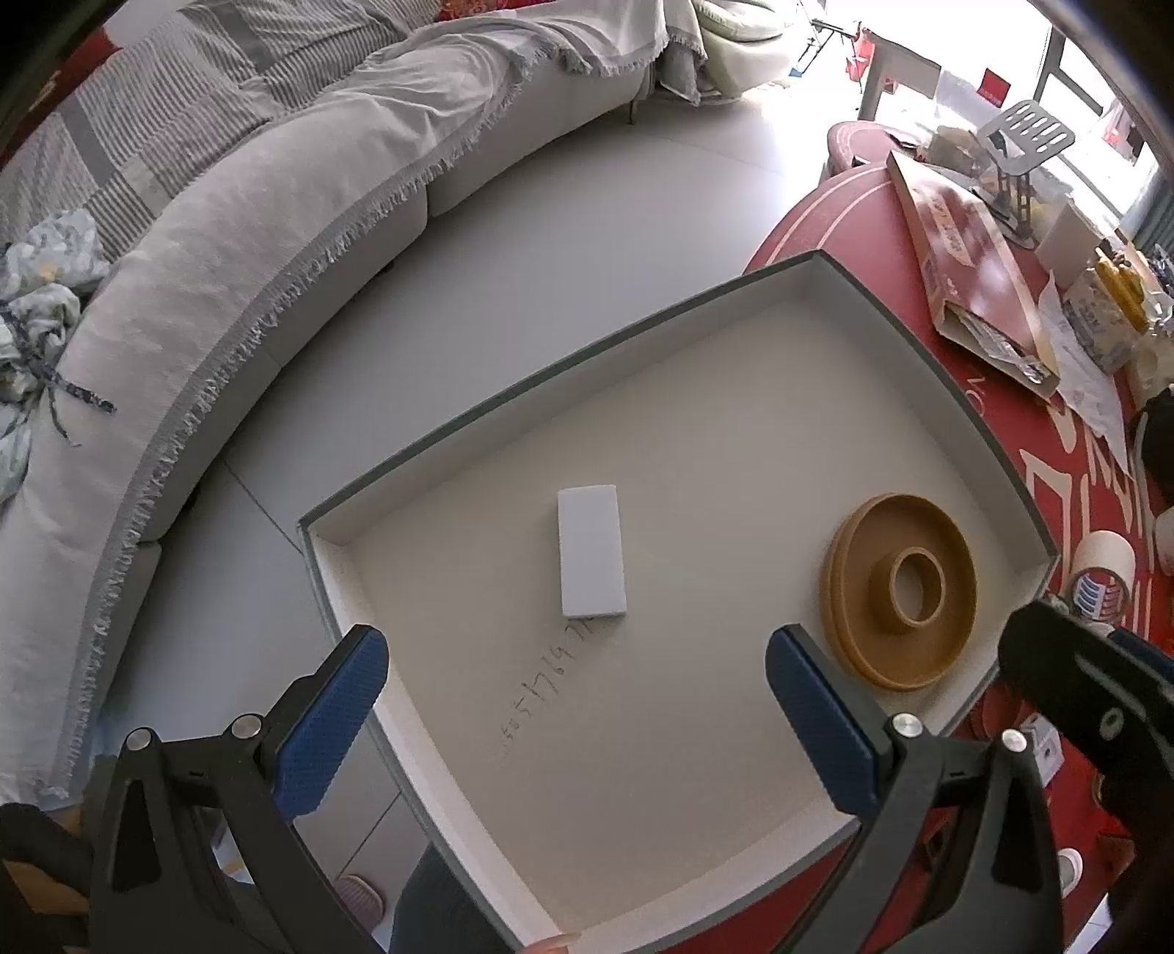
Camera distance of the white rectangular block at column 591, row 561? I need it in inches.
6.4 inches
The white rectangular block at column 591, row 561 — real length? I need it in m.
0.050 meters
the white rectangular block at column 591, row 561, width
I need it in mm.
23 millimeters
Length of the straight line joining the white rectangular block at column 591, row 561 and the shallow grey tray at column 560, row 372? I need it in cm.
7.4 centimeters
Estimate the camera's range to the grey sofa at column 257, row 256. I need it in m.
0.422 meters
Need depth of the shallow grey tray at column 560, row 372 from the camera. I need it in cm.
17.1 centimeters
